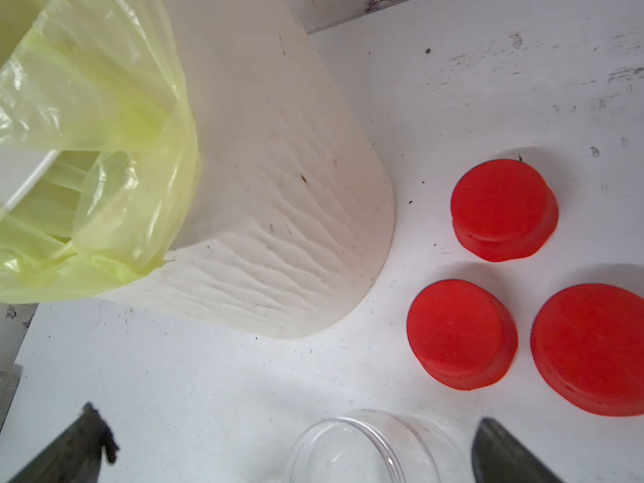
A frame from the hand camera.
1. With columns numbered from the left edge, is the column shift that would bring the red cap near (604, 343) to the centre negative or positive?
Negative.
2. A tray lid slides in from the camera's right side. Which is hidden first: the jar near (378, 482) or the red cap near (604, 343)?
The red cap.
3. Would a small rightward shift of the gripper, as seen by the wrist camera, take it away from or toward the jar?
Toward.
